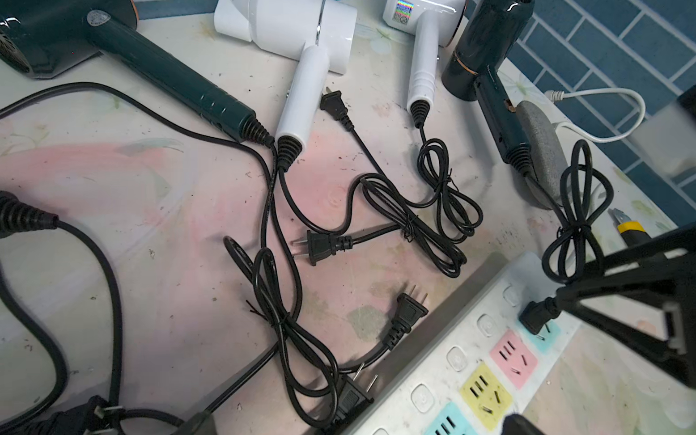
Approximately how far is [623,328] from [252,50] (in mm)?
428

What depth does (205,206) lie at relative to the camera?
0.272 metres

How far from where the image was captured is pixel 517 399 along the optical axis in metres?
0.214

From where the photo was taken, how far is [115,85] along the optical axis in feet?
1.032

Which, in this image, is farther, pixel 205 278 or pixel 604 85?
pixel 604 85

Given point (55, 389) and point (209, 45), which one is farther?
point (209, 45)

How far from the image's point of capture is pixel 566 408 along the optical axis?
24.8 cm

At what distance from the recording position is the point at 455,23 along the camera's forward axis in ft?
1.473

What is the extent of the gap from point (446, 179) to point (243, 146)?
21.4 centimetres

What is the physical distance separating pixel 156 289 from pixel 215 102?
16.4cm

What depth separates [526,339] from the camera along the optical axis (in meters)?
0.241

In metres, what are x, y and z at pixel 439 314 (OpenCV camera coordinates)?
(0.084, 0.085, 0.267)

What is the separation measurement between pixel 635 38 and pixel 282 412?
2.082 ft

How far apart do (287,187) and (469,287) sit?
0.197 meters

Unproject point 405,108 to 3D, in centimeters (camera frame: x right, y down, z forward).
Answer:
(7.5, -12.9, 39.8)

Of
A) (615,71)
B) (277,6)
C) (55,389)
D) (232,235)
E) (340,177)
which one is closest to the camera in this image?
(55,389)

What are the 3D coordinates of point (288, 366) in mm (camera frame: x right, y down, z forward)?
(-44, 104, 215)

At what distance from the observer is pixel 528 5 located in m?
0.359

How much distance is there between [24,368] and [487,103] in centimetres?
48.3

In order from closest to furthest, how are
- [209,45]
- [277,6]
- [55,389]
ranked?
[55,389], [277,6], [209,45]

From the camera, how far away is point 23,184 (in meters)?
0.249

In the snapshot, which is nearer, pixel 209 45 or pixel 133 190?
pixel 133 190

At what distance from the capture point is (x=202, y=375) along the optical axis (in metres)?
0.208
